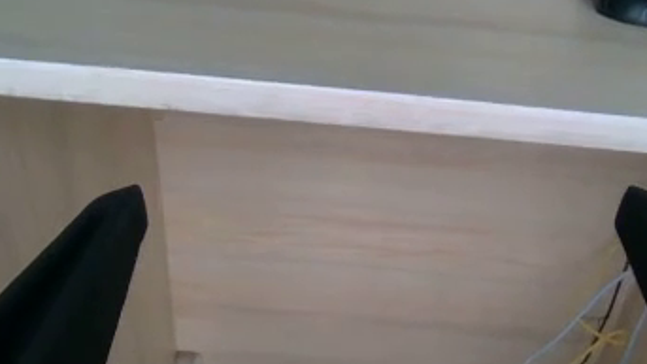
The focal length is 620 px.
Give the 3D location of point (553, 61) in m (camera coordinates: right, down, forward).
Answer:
(0.122, -0.064, 0.327)

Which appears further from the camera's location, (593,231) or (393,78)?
(593,231)

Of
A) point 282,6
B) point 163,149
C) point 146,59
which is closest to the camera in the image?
point 146,59

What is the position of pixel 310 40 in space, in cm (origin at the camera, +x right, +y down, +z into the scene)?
(-0.8, -7.3, 32.1)

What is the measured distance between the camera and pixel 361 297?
36.83 inches

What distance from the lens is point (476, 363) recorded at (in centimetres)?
100.8

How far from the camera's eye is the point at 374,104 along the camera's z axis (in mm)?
275

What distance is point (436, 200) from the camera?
832 mm

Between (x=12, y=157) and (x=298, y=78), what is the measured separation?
0.847 ft

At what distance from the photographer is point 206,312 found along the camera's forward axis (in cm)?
96.1

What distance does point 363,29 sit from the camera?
0.34 m

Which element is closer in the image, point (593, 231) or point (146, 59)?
point (146, 59)

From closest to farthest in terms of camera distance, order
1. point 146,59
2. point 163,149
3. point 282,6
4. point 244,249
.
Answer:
1. point 146,59
2. point 282,6
3. point 163,149
4. point 244,249

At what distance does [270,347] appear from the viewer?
100.8 centimetres

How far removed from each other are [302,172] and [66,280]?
2.332 feet

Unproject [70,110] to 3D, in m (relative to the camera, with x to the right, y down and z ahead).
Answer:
(-0.215, -0.060, 0.522)

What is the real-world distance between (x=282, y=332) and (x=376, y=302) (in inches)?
6.61

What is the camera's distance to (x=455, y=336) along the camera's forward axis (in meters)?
0.98

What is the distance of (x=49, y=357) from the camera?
8.4 centimetres

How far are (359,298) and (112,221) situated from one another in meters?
0.85

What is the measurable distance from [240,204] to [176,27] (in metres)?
0.53

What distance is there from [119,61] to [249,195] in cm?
55.7

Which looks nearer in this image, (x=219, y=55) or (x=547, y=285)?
(x=219, y=55)
